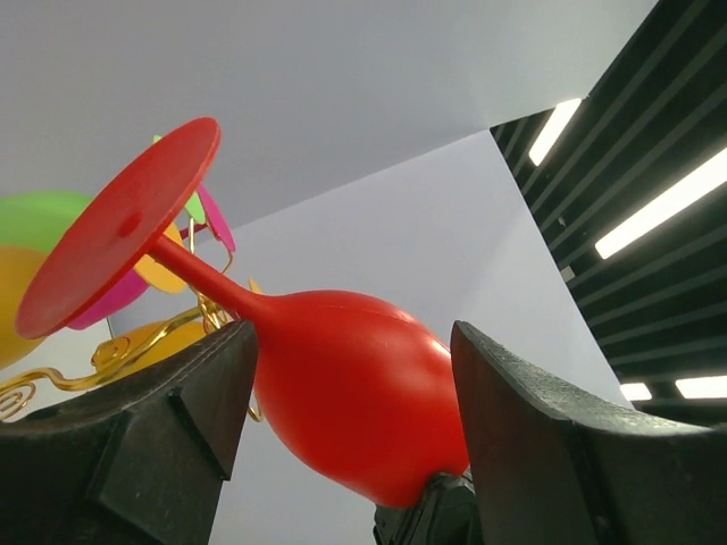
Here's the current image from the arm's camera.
Please compute the straight-line distance between point column 659, row 357 and point column 636, row 164. Answer in centimeters. Number only.
Answer: 111.7
Please compute the straight-line distance between point column 628, row 102 and point column 486, row 362. Answer in centimeters. Number only.
Answer: 246.9
Please compute the straight-line distance between point column 83, row 136 and point column 22, row 195. Answer in centimeters. Number only.
Answer: 35.0
Okay, how far behind point column 439, row 156 does point column 636, row 164 sit? Answer in centimeters. Number only.
Answer: 111.9
Distance from camera: which is greater, point column 659, row 357 or point column 486, row 362?
Answer: point column 659, row 357
Can you tell me which is farther away, point column 83, row 136 or point column 22, row 195?
Answer: point column 83, row 136
